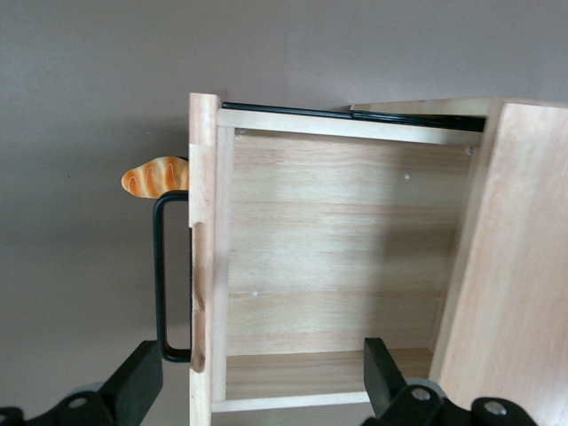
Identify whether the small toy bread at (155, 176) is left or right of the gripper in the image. Left
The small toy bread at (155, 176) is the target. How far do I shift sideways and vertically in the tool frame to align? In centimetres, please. Left 17.6 cm, up 5.7 cm
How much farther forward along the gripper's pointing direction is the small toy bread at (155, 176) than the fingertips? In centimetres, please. ~34.8 cm
